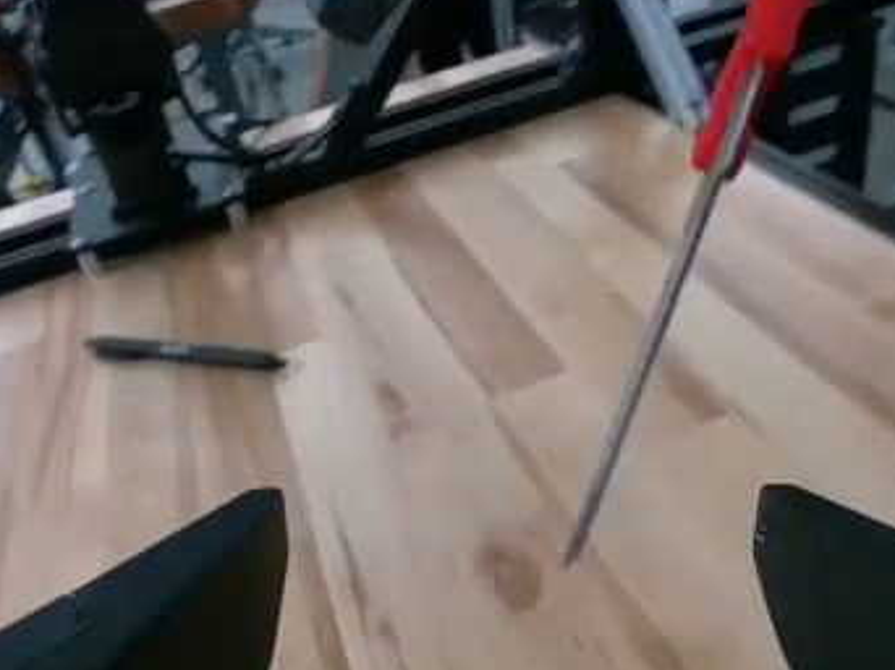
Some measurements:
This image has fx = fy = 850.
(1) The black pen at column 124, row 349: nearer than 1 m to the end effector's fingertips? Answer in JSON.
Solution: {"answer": true}
